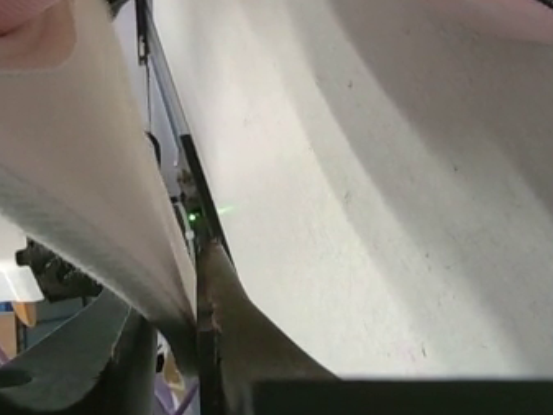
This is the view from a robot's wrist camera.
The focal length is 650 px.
What's the z-distance of the surface at (118, 391) from the camera in inches?
Answer:
Maybe 3.3 inches.
As seen in the photo, which lies farther from the camera: the surface at (351, 69) or the surface at (87, 197)?
Answer:
My answer is the surface at (351, 69).
I'd like the distance from the camera to the surface at (524, 179). Use inches.
Answer:
It's 5.9 inches away.
What's the distance from my viewpoint to the surface at (471, 68) in inches?
Answer:
That's 6.3 inches.
Is the surface at (347, 184) nearer than 6 inches to the camera or not? Answer yes or no.
Answer:
no
Estimate the camera's range to the surface at (461, 200). Use inches.
Answer:
About 6.9 inches from the camera.
how far the surface at (87, 197) from the surface at (524, 179)
Use inches.
Answer:
4.1 inches or so.
